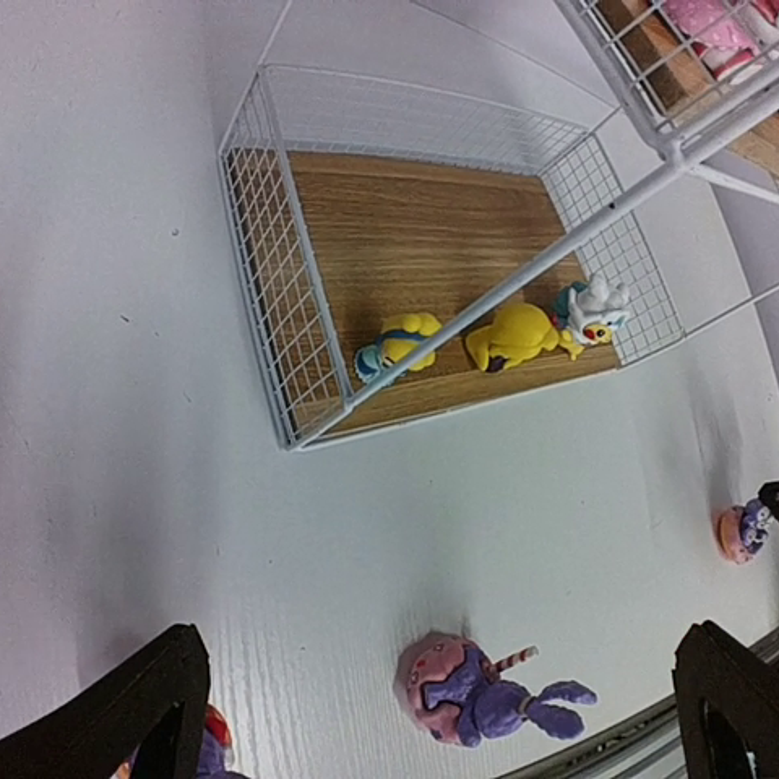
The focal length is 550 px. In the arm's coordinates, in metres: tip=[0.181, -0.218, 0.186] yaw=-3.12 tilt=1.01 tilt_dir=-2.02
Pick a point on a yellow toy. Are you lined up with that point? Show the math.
Yellow toy: at (521, 331)
Spot straight below the gripper: (215, 616)
Error right in the image ≈ 0.144 m
Error up in the image ≈ 0.167 m
Image right, in the arm's axes = (cos(yaw), sin(yaw)) = (cos(-3.12), sin(-3.12)) = (-1.000, -0.022)
Image up, in the arm's axes = (-sin(yaw), cos(yaw)) = (0.022, -1.000)
Move = error right × image right + error up × image up = 0.144 × (-1.000, -0.022) + 0.167 × (0.022, -1.000) = (-0.140, -0.170) m
Goal = tip + move = (0.181, -0.218) + (-0.140, -0.170) = (0.041, -0.388) m
Length of the move = √((-0.140)² + (-0.170)²) = 0.220 m
Lined up (within 0.02 m)? 0.220 ≥ 0.02, so no
